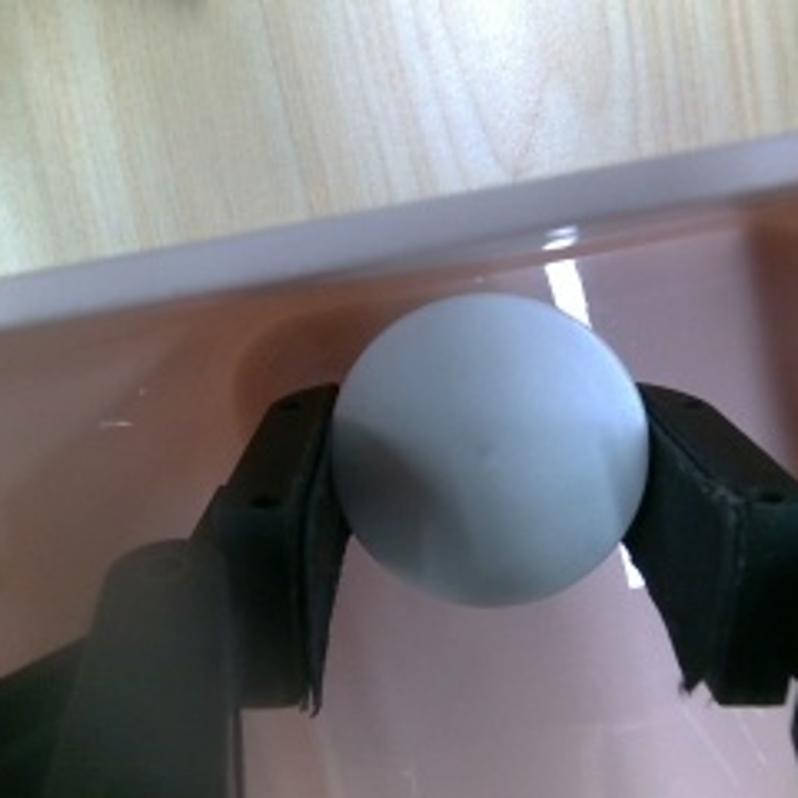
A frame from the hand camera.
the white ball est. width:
39 millimetres
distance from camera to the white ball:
88 millimetres
